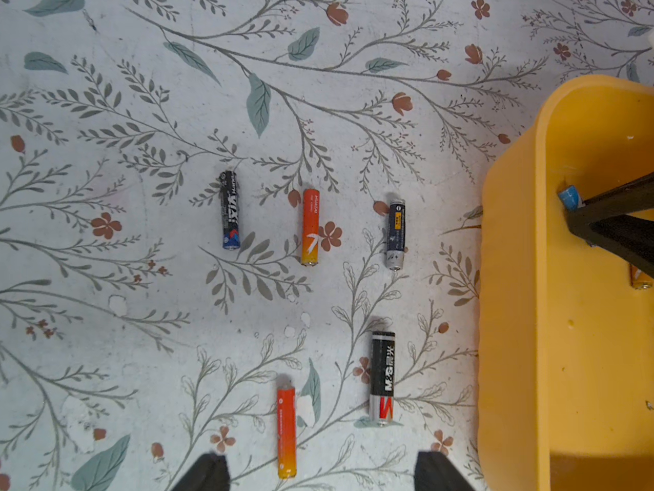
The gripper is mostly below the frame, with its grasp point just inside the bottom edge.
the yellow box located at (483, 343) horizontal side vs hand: right
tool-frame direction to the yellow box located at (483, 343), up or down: down
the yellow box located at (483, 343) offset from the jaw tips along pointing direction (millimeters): 109
